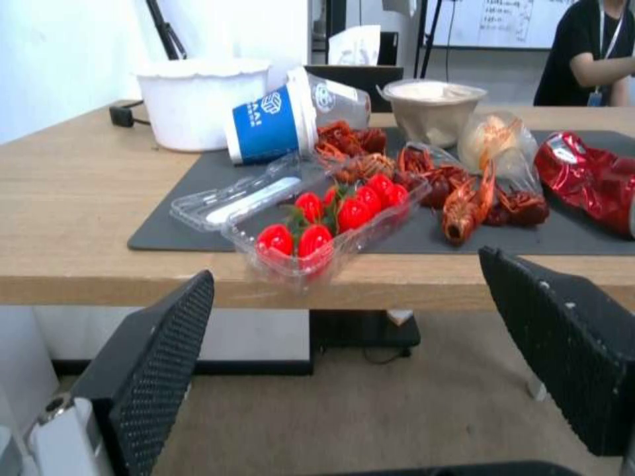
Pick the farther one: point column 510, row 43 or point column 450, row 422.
point column 510, row 43
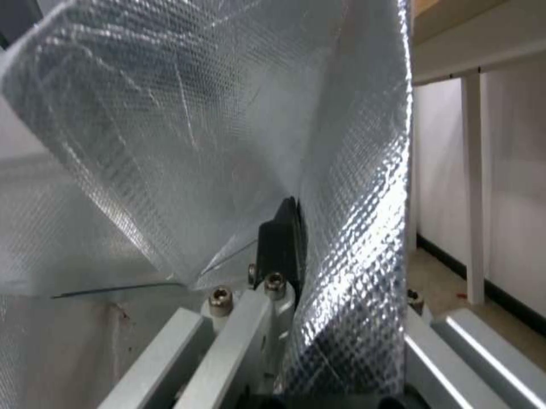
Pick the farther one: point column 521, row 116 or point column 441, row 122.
point column 441, row 122
